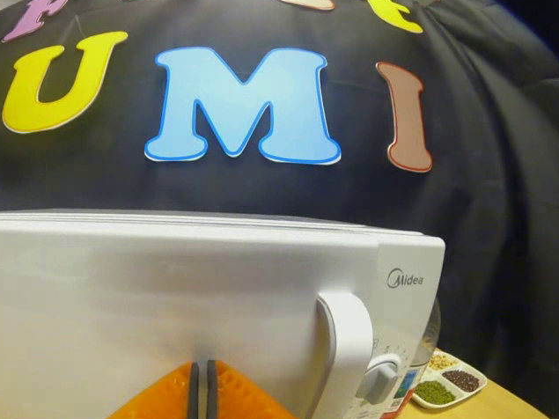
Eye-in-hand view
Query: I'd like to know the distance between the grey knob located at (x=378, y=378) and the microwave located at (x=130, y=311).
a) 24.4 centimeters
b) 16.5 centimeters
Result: b)
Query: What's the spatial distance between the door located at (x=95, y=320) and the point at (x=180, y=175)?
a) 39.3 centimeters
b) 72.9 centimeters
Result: a)
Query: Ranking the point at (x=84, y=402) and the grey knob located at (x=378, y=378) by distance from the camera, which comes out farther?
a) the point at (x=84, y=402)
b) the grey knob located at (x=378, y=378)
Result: b)
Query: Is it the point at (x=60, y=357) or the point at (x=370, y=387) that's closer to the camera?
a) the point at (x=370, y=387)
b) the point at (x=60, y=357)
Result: b)
